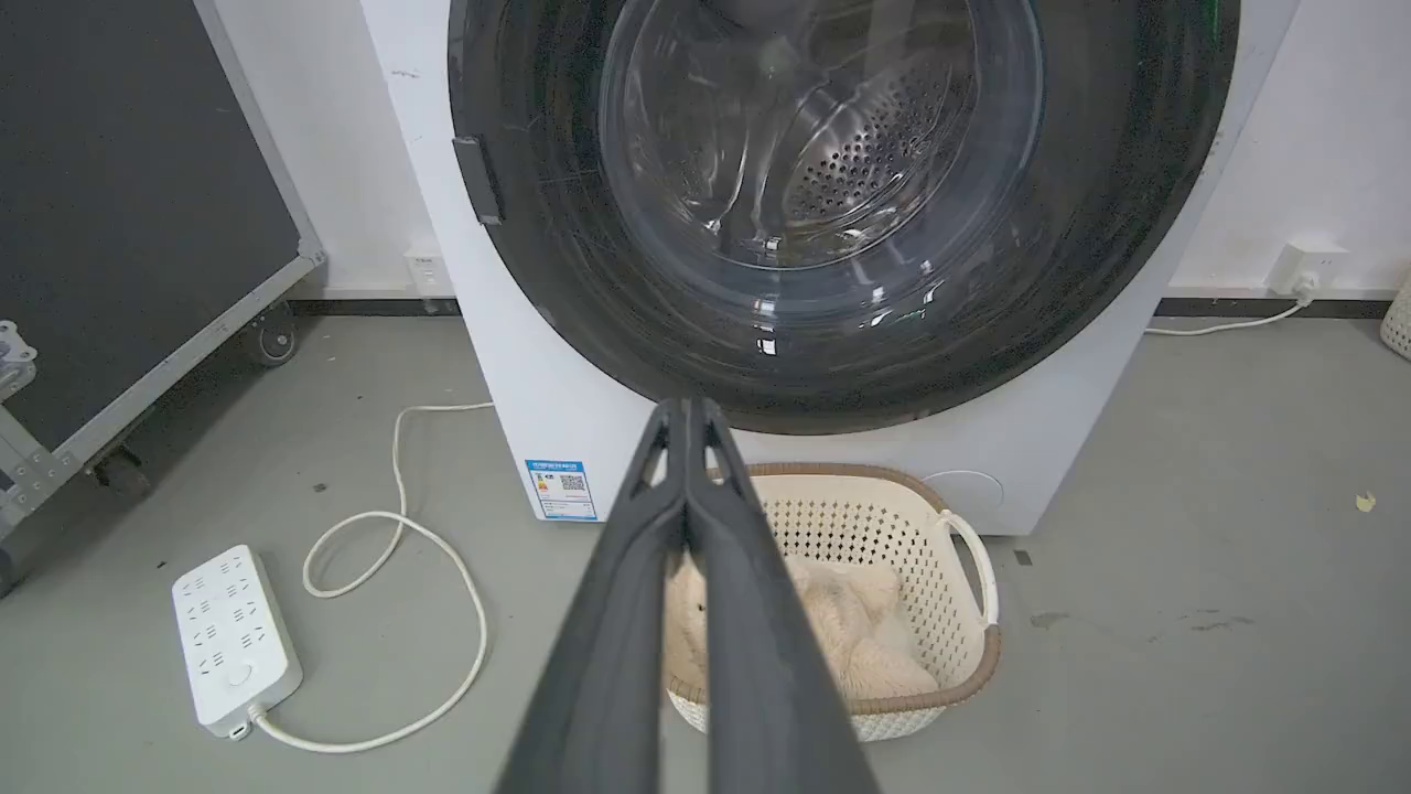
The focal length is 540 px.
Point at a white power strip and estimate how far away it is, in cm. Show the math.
Location: (243, 665)
Endpoints: (186, 662), (284, 625)
Span in the image = √((284 - 186)² + (662 - 625)²) = 105 px
Actual span ≈ 11.0 cm
Distance = focal length · actual span / span in the image = 540 · 11.0 / 105 = 56.6 cm
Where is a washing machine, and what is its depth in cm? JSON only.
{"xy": [825, 211], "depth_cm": 45.6}
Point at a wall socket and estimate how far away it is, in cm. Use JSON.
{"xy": [423, 260], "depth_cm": 108.5}
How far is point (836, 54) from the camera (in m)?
0.382
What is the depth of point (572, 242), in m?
0.421
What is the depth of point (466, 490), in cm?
77.8
